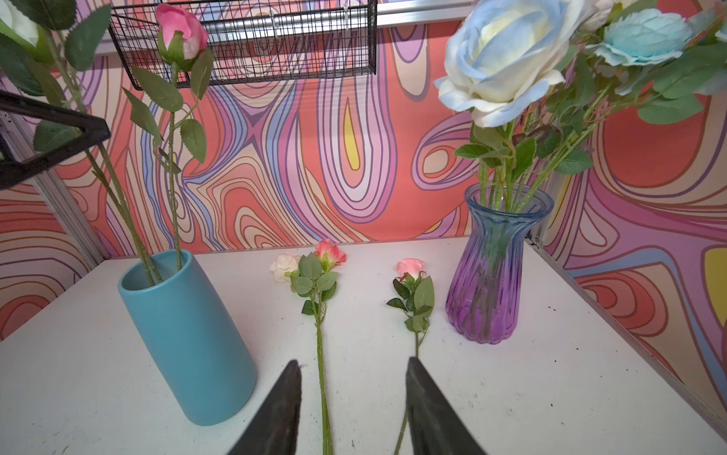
Need depth of point (617, 441) from the camera. In centimeters, please. ~29.3 cm
Need depth of point (315, 351) from the camera. In centimeters, please. ~42.0 cm
Need depth of point (304, 257) from the camera. In centimeters, please. ~57.1 cm
